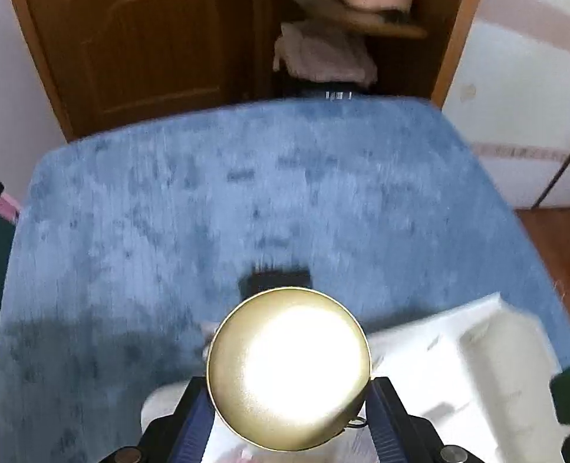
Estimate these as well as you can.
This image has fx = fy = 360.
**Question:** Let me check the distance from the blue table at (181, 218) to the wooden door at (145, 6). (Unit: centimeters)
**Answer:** 108.1 centimeters

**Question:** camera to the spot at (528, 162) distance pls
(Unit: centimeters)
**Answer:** 109.7 centimeters

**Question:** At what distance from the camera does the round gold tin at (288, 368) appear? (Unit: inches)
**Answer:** 3.7 inches

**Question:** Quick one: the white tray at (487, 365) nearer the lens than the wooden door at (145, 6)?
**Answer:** Yep

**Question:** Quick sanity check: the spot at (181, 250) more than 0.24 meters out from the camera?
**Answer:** Yep

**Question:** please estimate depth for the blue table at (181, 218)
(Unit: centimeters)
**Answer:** 39.6 centimeters

